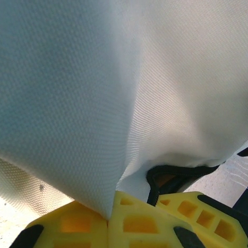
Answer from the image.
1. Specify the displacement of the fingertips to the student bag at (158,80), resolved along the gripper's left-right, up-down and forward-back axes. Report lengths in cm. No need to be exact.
3 right / 4 up / 5 forward
